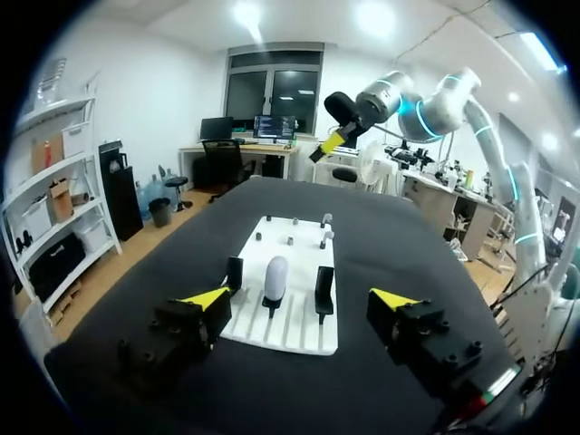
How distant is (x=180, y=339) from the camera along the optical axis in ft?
0.170

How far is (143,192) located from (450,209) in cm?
309.4

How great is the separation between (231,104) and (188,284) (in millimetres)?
3411

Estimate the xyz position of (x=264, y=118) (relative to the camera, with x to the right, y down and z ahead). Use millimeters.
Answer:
(-461, -1393, 2277)

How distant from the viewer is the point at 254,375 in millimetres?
138

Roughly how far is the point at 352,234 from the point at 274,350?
0.303 meters

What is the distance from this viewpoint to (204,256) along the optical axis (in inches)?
11.80

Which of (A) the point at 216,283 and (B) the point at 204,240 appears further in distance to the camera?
(B) the point at 204,240

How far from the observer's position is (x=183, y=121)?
211.0 cm

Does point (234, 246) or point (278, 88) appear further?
point (278, 88)

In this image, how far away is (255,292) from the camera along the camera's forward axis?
0.777ft

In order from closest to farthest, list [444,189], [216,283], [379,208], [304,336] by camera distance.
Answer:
[304,336] → [216,283] → [379,208] → [444,189]

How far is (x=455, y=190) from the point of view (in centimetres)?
122.1

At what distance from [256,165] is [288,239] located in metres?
2.261

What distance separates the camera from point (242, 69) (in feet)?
7.831

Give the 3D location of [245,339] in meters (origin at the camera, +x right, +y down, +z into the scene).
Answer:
(-0.058, 0.128, 0.172)

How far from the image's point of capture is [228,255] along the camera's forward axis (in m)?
0.311
